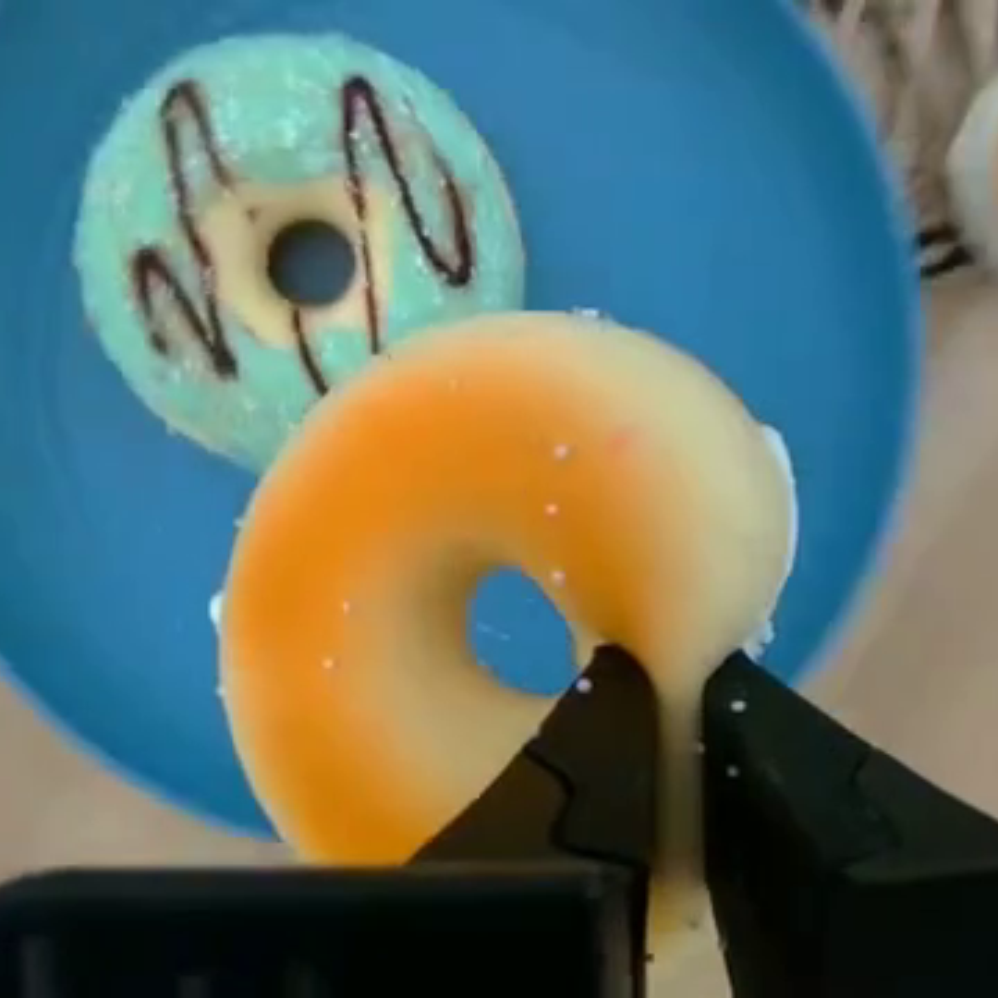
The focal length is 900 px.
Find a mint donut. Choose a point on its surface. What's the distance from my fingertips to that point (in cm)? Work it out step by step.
Where the fingertips would meet: pixel (656, 666), depth: about 11.0 cm
Mint donut: pixel (295, 248), depth: about 17.5 cm
Forward = object depth - fingertip depth = 17.5 - 11.0 = 6.5 cm
Right of the fingertips: about -6.4 cm
Down from the fingertips: about -7.0 cm
Distance = sqrt(forward^2 + right^2 + down^2) = sqrt(6.5^2 + (-6.4)^2 + (-7.0)^2) = 11.5 cm
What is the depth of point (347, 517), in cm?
11.1
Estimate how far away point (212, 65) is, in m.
0.161
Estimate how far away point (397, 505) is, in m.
0.110
